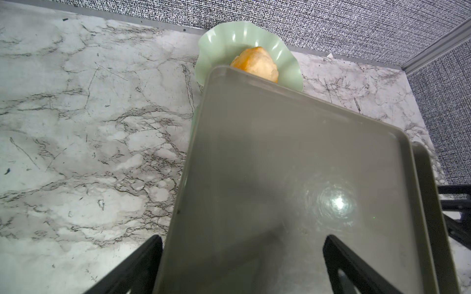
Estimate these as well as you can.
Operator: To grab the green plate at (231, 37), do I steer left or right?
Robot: left
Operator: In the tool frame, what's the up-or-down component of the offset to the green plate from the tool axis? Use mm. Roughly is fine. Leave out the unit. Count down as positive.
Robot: -128
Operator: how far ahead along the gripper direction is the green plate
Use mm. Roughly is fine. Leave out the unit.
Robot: 341
